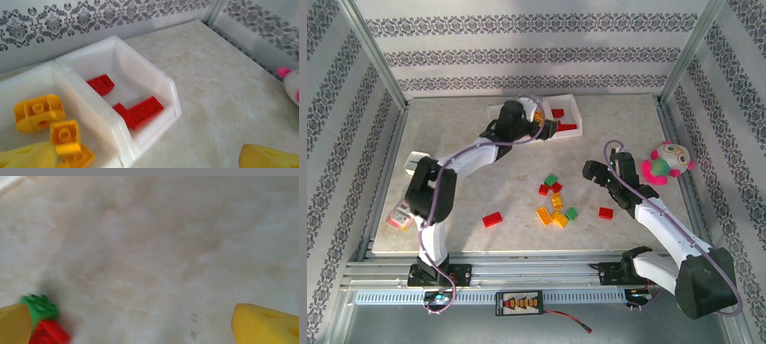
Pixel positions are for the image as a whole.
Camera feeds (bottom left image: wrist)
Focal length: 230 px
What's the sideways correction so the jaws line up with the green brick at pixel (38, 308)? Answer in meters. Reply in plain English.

For the fingers to line up with the green brick at pixel (38, 308), the hand should shift 0.092m left.

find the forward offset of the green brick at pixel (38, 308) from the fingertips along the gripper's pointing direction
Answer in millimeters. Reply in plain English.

Measured along the approach axis, the fingertips are short of the green brick at pixel (38, 308) by 100mm.

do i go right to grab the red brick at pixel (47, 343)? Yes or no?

No.

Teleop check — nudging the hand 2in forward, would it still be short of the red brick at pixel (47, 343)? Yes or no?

Yes.

